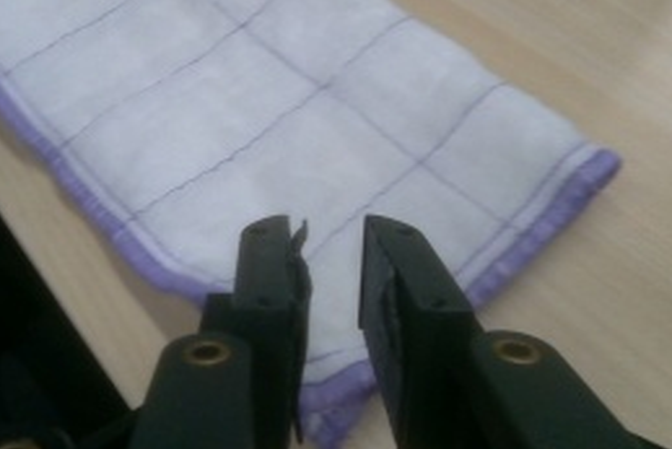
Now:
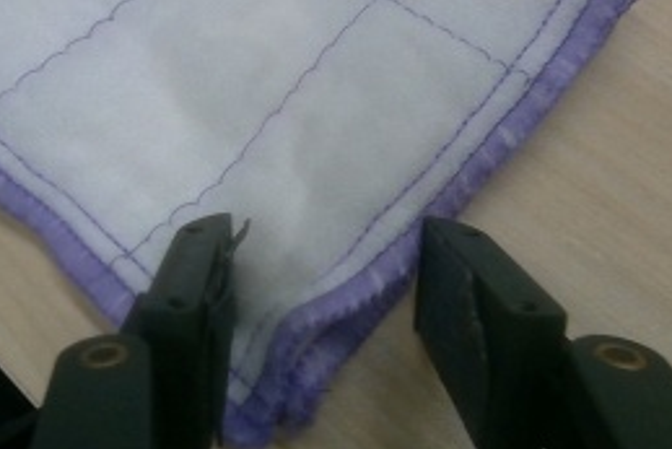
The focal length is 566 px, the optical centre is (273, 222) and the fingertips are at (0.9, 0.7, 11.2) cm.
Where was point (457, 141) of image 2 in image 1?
[466, 269]
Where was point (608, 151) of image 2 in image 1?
[576, 294]
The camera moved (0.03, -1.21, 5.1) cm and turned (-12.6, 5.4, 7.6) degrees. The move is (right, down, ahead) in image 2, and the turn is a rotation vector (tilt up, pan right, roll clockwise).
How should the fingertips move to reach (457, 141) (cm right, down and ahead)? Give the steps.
In image 1: (466, 269)
Lens distortion: small
Without the rotation = (466, 269) rotated by (12.6, -5.4, -7.6) degrees = (406, 122)
Disparity in x = 406 − 457 = -51 px
Pixels from centre = 406 − 273 = 133 px
Depth = (focal length × move right − pixels from centre × move ahead) / disparity = (566 × 0.03 − 133 × 5.1) / (-51) = (16.98 − 678.3) / (-51) = -661.32 / (-51) = 13.0 cm
Right of the camera = (x − centre x) × depth / focal length = (457 − 273) × 13.0 / 566 = 4.2 cm
Down from the camera = (y − centre y) × depth / focal length = (141 − 222) × 13.0 / 566 = -1.9 cm
Offset = (right, down, depth) − fingertips = (4.2, -1.9, 13.0) − (0.9, 0.7, 11.2) = (3.3, -2.6, 1.8) cm
Between the fingers? no
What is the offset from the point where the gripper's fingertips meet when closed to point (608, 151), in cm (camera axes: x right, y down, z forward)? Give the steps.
In image 1: (576, 294)
Lens distortion: small
Without the rotation = (576, 294) rotated by (12.6, -5.4, -7.6) degrees = (510, 133)
Disparity in x = 510 − 608 = -98 px
Pixels from centre = 510 − 273 = 237 px
Depth = (focal length × move right − pixels from centre × move ahead) / disparity = (566 × 0.03 − 237 × 5.1) / (-98) = (16.98 − 1208.7) / (-98) = -1191.72 / (-98) = 12.2 cm
Right of the camera = (x − centre x) × depth / focal length = (608 − 273) × 12.2 / 566 = 7.2 cm
Down from the camera = (y − centre y) × depth / focal length = (151 − 222) × 12.2 / 566 = -1.5 cm
Offset = (right, down, depth) − fingertips = (7.2, -1.5, 12.2) − (0.9, 0.7, 11.2) = (6.3, -2.2, 1.0) cm
Between the fingers? no
